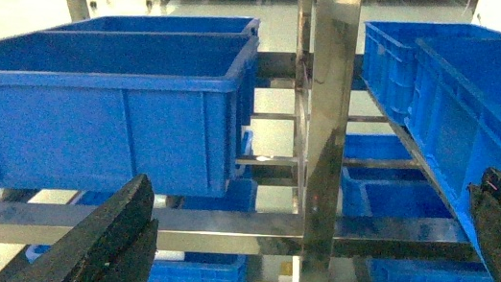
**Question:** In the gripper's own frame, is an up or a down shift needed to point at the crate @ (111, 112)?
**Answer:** down

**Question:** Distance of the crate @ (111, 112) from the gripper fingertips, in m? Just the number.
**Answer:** 0.449

